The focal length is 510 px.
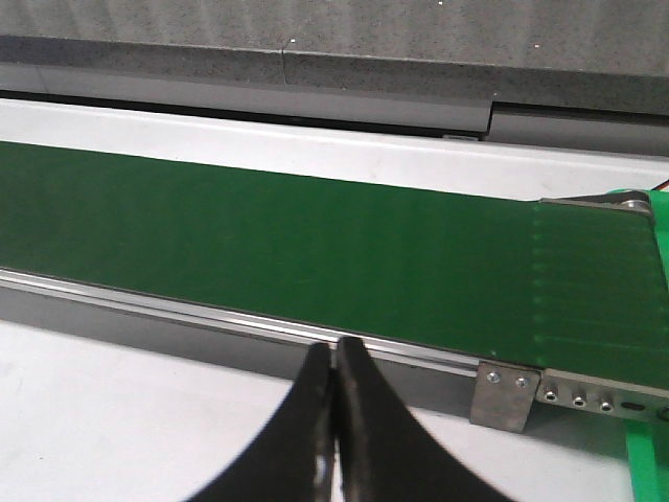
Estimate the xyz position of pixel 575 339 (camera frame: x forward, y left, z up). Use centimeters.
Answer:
(30.2, -14.2, -5.8)

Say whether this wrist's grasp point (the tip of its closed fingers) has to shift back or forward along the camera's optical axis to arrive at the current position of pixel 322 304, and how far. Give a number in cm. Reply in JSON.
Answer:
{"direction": "forward", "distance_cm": 21.7}

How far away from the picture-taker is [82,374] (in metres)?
0.392

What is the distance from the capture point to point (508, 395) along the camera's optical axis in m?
0.309

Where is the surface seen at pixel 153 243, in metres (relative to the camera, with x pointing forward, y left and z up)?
(0.387, 0.133, -0.003)

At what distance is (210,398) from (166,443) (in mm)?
40

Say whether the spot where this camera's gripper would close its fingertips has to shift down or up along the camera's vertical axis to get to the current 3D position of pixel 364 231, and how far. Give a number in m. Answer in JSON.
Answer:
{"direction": "up", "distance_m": 0.037}

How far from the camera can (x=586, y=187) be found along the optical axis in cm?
50.6

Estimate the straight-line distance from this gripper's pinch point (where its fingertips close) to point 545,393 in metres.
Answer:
0.221

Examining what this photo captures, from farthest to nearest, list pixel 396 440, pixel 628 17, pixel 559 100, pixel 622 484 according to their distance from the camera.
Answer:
pixel 628 17, pixel 559 100, pixel 622 484, pixel 396 440

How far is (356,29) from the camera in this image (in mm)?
582

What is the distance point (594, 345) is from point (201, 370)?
0.266 meters

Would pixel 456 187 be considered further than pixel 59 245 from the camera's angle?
Yes

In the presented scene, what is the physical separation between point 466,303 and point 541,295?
48 millimetres

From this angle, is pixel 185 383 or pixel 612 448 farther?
pixel 185 383

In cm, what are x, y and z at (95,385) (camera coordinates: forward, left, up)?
(38.4, 17.4, -10.8)

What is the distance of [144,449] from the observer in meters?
0.346

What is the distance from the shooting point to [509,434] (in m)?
0.336

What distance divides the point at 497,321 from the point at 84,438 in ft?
0.937

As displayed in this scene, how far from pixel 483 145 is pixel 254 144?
10.28 inches

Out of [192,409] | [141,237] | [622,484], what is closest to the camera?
[622,484]

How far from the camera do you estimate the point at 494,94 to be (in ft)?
1.701

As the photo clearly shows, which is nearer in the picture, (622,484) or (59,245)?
(622,484)

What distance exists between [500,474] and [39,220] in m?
0.390

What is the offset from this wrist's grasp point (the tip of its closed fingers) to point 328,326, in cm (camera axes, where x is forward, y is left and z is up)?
(20.6, 0.5, -2.3)

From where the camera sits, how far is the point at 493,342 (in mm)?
304

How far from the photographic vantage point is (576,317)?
12.31 inches
